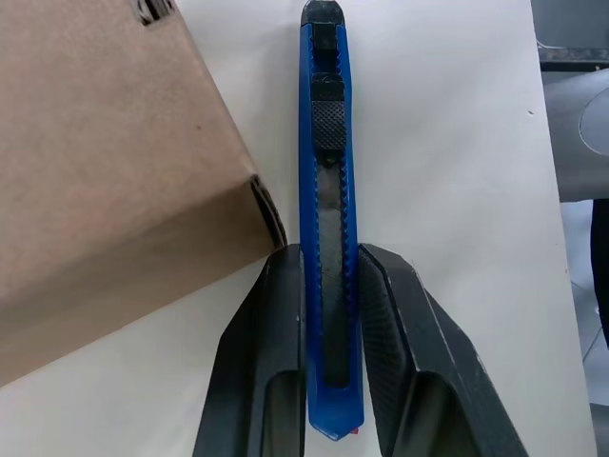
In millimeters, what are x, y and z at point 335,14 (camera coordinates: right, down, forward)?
(10, -67, 115)

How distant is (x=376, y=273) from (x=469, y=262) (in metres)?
0.047

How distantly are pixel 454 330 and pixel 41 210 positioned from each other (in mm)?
70

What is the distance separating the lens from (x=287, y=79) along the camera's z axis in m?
0.122

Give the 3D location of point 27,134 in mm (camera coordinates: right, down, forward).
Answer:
(-45, -16, 61)

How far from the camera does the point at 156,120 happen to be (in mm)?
60

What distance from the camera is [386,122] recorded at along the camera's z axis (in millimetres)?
118

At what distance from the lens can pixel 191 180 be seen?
0.191ft

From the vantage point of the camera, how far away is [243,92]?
12.1 centimetres

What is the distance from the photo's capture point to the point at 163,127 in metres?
0.060

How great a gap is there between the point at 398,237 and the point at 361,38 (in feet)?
0.226

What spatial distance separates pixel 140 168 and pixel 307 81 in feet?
0.205

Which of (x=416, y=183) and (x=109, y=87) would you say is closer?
(x=109, y=87)

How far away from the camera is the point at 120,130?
6.0cm

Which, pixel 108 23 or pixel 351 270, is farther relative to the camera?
pixel 351 270

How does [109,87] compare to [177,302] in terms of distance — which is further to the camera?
[177,302]

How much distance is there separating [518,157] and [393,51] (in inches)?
2.09

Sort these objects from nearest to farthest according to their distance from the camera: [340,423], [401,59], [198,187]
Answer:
[198,187]
[340,423]
[401,59]

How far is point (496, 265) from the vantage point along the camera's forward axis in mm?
109

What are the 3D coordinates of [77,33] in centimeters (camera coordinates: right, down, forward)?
(-3.9, -3.4, 6.3)

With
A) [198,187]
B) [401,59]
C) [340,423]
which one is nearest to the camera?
[198,187]

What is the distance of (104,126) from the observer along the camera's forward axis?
6.1 cm

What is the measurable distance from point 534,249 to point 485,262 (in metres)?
0.016
